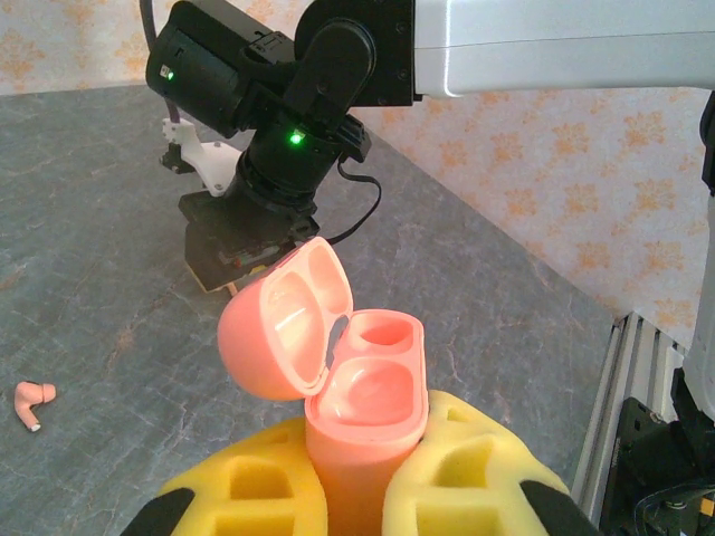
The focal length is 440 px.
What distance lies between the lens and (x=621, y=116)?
0.610 meters

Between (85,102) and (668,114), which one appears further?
(668,114)

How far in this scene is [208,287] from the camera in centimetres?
37.0

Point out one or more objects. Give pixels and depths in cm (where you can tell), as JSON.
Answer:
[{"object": "salmon charging case", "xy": [369, 385], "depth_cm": 8.5}, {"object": "lid", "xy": [285, 336]}]

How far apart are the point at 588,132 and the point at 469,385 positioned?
0.435 meters

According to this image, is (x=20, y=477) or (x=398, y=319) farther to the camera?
(x=20, y=477)

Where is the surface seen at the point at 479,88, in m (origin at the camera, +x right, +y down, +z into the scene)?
(0.069, -0.097, 0.235)

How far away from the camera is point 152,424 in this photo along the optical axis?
0.307 metres

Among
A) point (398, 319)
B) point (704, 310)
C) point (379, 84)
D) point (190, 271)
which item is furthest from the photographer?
point (190, 271)

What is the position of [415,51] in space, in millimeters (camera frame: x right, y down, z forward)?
(32, -112, 225)

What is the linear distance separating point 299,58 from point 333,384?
214 millimetres

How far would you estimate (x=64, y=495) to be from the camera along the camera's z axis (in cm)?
26.1

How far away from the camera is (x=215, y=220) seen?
325 mm

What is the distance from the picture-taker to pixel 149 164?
49.4 centimetres

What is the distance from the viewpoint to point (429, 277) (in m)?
0.551

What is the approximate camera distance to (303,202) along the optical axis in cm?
31.7

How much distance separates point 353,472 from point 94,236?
1.342ft

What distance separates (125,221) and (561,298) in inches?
22.64
